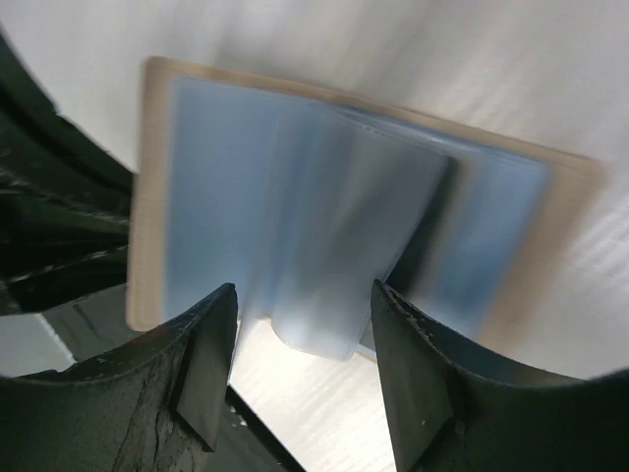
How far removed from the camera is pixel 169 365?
0.255 feet

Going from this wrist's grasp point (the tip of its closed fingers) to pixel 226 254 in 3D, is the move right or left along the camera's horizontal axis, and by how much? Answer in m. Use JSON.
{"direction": "left", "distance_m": 0.035}

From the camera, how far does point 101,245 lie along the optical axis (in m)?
0.151

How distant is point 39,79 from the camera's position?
0.815 ft

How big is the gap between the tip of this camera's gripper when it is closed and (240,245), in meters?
0.038

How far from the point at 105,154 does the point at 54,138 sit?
21 mm

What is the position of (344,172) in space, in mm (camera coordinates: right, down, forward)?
(11, -25, 145)

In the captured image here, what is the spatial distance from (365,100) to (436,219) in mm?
51

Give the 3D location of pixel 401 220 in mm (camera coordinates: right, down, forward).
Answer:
(32, -7, 143)

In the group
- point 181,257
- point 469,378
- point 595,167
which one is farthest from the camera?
point 181,257

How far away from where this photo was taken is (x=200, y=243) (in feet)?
0.545

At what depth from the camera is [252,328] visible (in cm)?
20.6

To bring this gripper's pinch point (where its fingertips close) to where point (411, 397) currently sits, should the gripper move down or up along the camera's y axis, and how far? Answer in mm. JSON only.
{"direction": "down", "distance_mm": 19}

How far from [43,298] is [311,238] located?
0.108 meters

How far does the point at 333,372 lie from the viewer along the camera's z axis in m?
0.187

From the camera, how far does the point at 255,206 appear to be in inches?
6.31

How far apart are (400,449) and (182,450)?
2.28 inches

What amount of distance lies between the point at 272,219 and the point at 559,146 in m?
0.105

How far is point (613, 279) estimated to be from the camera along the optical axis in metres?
0.117

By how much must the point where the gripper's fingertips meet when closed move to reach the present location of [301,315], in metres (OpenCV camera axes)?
(-0.002, 0.014, 0.024)

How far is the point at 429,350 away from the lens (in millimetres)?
85

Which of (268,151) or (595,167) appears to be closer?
(595,167)

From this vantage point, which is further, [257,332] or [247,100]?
[257,332]

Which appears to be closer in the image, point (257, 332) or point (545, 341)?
point (545, 341)

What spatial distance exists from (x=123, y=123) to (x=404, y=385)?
0.205 metres

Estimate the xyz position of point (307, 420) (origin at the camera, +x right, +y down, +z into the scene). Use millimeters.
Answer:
(-4, 98, 207)

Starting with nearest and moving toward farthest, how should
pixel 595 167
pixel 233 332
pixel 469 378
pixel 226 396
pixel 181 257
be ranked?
pixel 469 378 < pixel 595 167 < pixel 233 332 < pixel 181 257 < pixel 226 396
